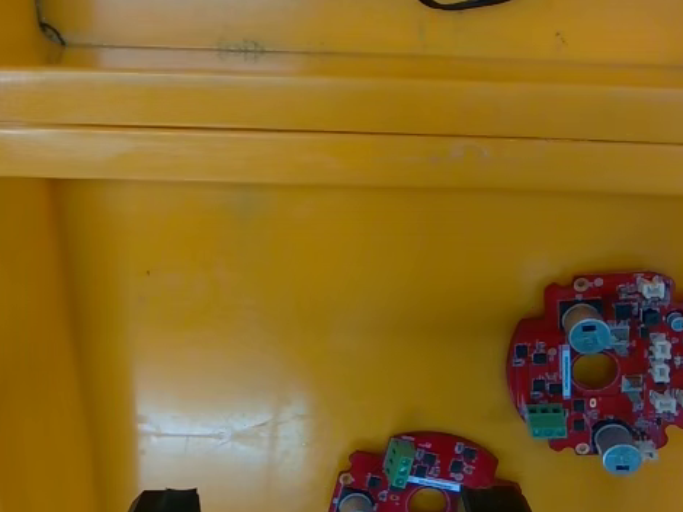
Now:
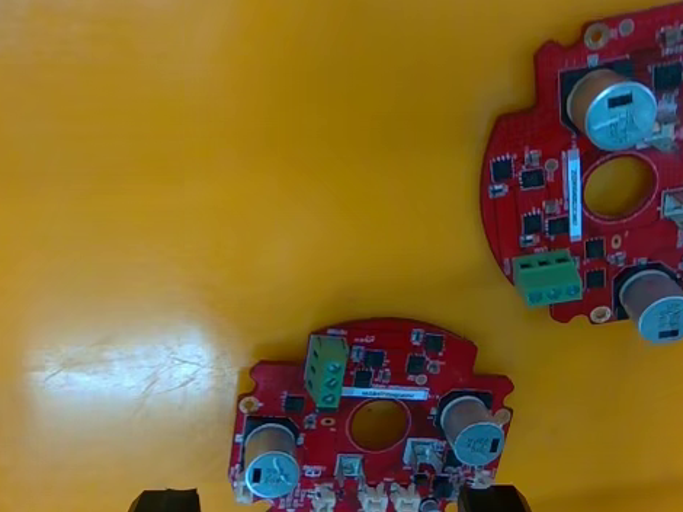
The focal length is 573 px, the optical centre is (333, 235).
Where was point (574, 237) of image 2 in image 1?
[565, 397]
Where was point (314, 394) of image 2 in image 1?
[390, 478]
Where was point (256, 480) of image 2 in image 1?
out of view
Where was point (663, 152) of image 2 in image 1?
[621, 353]
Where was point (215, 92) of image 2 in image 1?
[358, 291]
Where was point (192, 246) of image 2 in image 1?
[327, 373]
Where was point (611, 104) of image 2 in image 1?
[584, 329]
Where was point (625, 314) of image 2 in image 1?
[597, 451]
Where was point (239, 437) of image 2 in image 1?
[335, 499]
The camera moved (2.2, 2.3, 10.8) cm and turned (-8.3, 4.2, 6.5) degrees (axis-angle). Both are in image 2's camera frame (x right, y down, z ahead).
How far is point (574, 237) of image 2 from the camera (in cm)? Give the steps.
Match in image 1: (565, 397)
Lens distortion: small
Without the rotation = (565, 397) rotated by (8.3, -4.2, -6.5) degrees = (523, 284)
Disparity in x = 523 - 574 = -51 px
Pixels from centre = 523 - 333 = 190 px
Depth = (focal length * move right - pixels from centre * move ahead) / disparity = (573 * 2.2 - 190 * 10.8) / (-51) = (1260.6 - 2052) / (-51) = -791.4 / (-51) = 15.5 cm
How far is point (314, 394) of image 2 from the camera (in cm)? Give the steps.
Match in image 1: (390, 478)
Lens distortion: small
Without the rotation = (390, 478) rotated by (8.3, -4.2, -6.5) degrees = (367, 379)
Disparity in x = 367 - 314 = 53 px
Pixels from centre = 367 - 333 = 34 px
Depth = (focal length * move right - pixels from centre * move ahead) / disparity = (573 * 2.2 - 34 * 10.8) / 53 = (1260.6 - 367.2) / 53 = 893.4 / 53 = 16.9 cm
